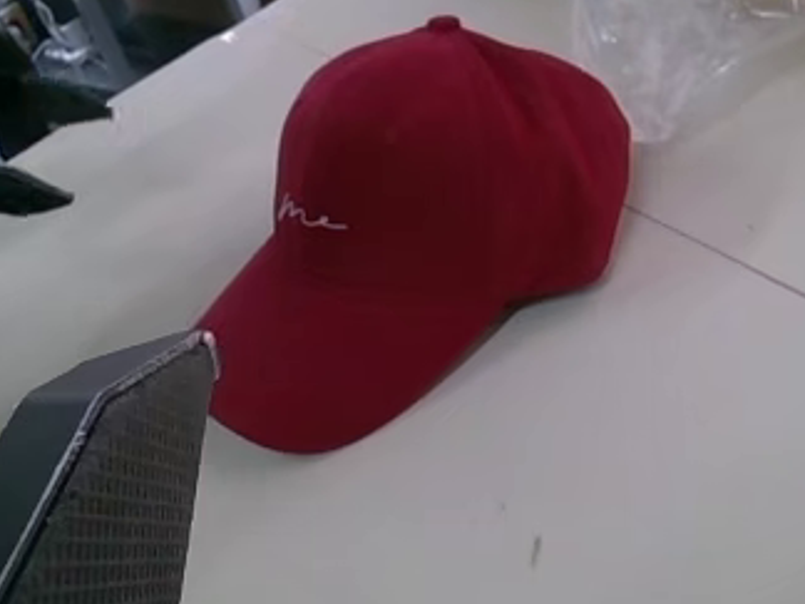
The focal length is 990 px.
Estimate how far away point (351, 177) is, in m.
0.454
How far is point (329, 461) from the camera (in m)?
0.438
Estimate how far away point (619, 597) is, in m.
0.342
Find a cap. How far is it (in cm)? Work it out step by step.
Position in the image: (455, 162)
Edges: (339, 445), (510, 45)
Span in the image = √((510 - 339)² + (445 - 45)²) = 435 px
True span ≈ 20.5 cm
Depth = focal length · true span / span in the image = 990 · 20.5 / 435 = 46.7 cm
